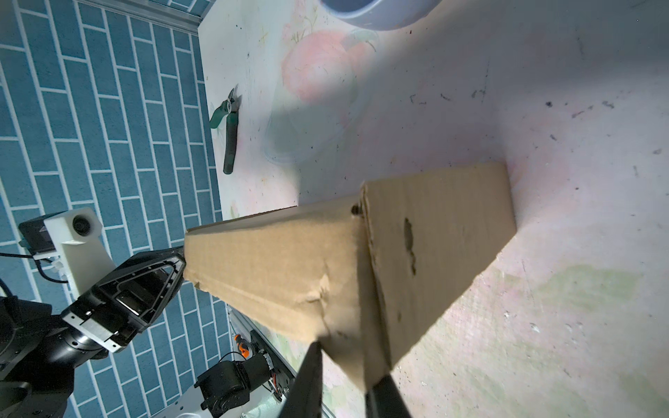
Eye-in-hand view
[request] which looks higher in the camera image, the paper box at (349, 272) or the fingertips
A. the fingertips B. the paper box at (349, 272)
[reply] B.
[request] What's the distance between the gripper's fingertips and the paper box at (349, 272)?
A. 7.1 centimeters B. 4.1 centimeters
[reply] B.
